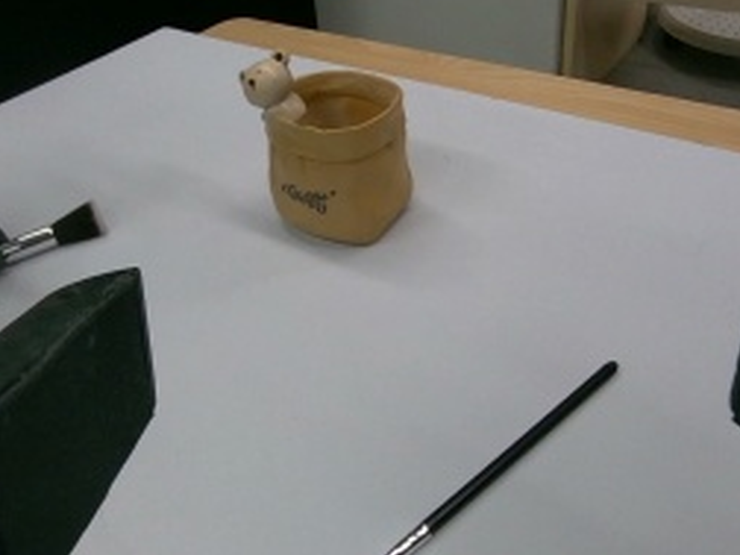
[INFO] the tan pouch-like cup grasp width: 7.4 cm
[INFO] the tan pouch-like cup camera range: 33.8 cm
